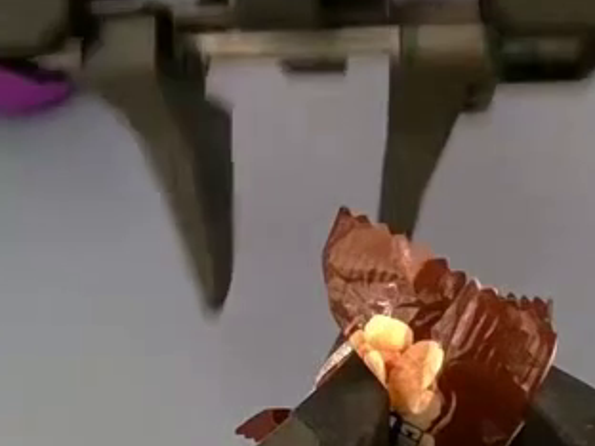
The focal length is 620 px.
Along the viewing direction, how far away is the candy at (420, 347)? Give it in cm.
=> about 8.7 cm
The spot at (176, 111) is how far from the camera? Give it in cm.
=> about 18.8 cm
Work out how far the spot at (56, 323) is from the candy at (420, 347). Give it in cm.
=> about 26.3 cm
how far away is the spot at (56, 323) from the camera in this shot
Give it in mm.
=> about 312 mm
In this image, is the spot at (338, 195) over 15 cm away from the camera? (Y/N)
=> Y
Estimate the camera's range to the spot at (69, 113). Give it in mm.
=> about 399 mm
